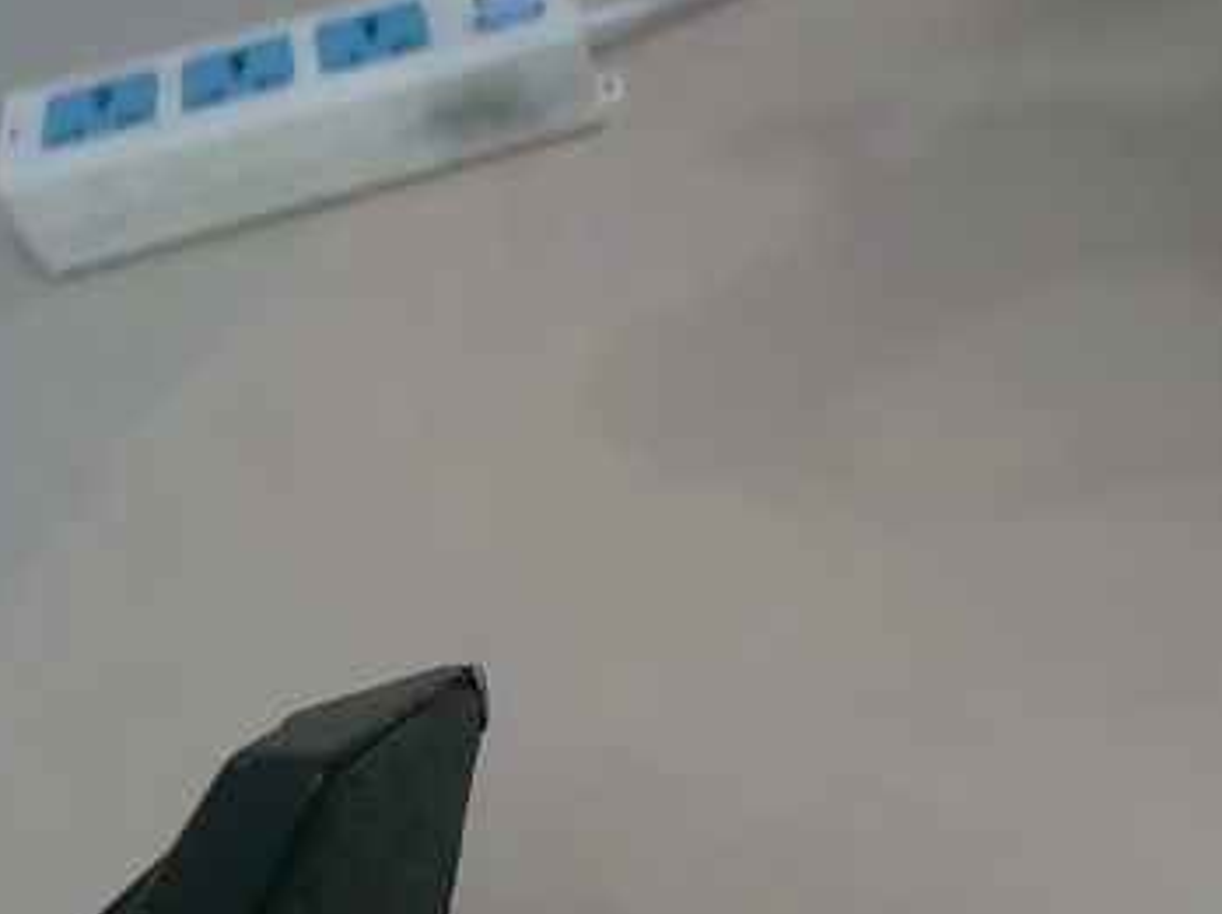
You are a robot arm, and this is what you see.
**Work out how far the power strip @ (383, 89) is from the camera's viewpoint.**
approx. 36.5 cm

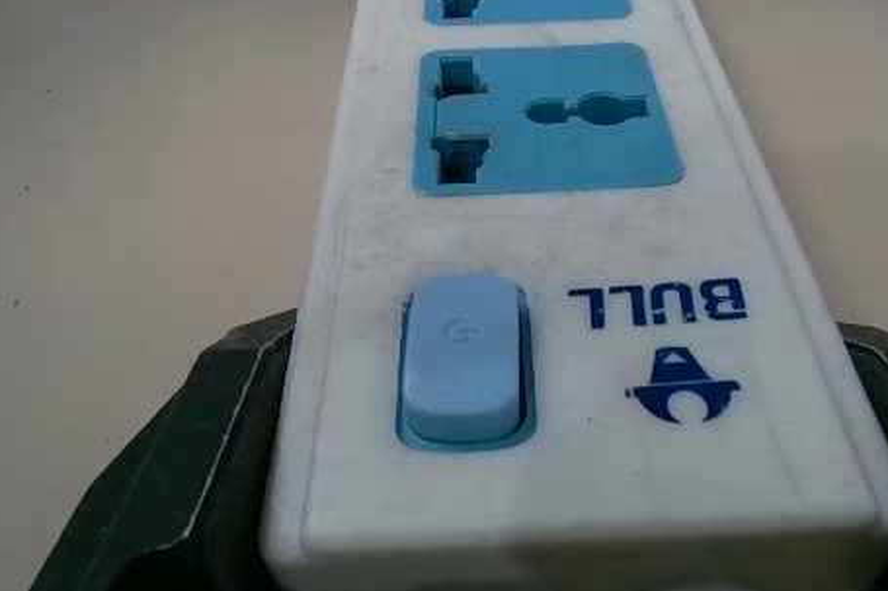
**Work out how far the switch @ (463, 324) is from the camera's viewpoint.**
approx. 7.1 cm

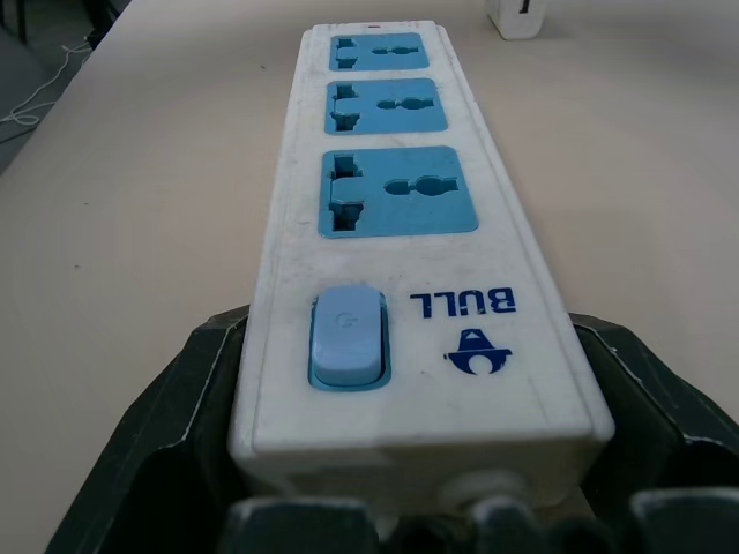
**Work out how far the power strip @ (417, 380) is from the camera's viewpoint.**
approx. 6.6 cm

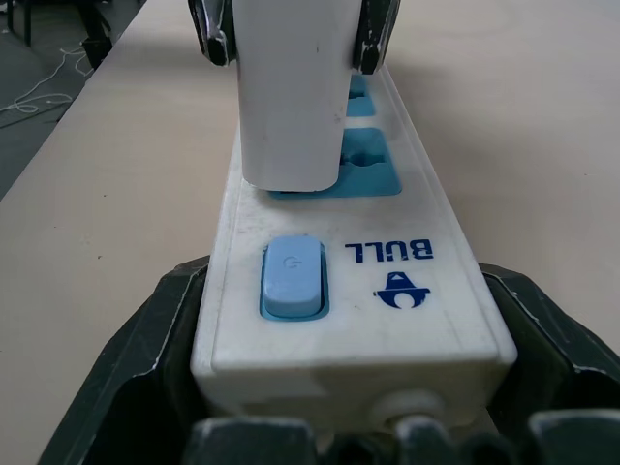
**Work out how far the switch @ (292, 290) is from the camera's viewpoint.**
approx. 6.9 cm

